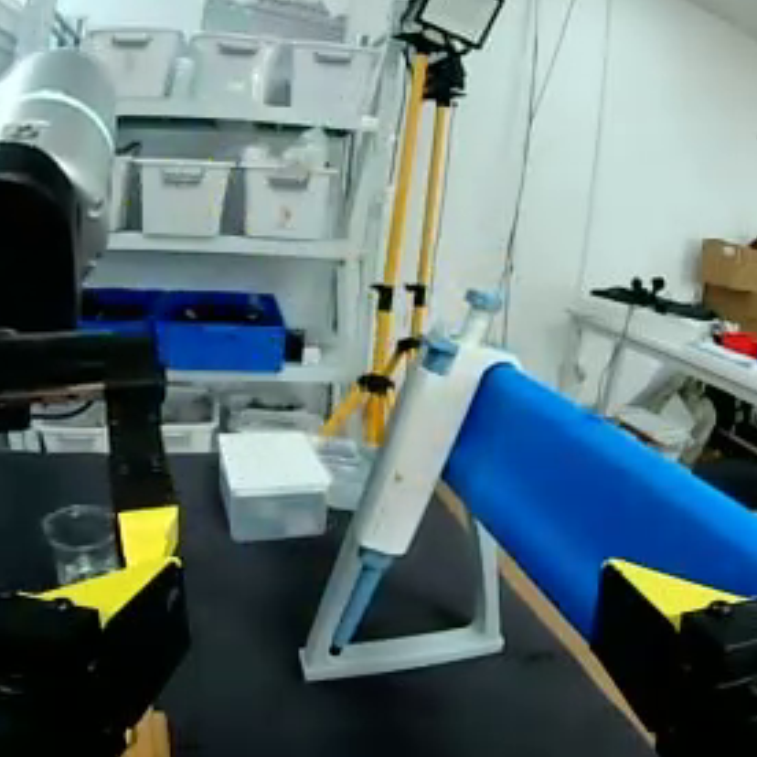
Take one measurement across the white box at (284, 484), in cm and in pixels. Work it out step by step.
Physical size ~ 11.1 cm
Edge pixels: (220, 489), (330, 482)
Apparent size = sqrt((330 - 220)**2 + (489 - 482)**2) = 110 px
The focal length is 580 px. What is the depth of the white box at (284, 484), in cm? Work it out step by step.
Distance = focal length * physical size / apparent size = 580 * 11.1 / 110 = 58.5 cm
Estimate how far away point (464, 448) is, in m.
0.29
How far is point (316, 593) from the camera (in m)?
0.49
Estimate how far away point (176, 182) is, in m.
1.55
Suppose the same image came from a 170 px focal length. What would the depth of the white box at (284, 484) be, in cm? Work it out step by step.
Distance = focal length * physical size / apparent size = 170 * 11.1 / 110 = 17.2 cm
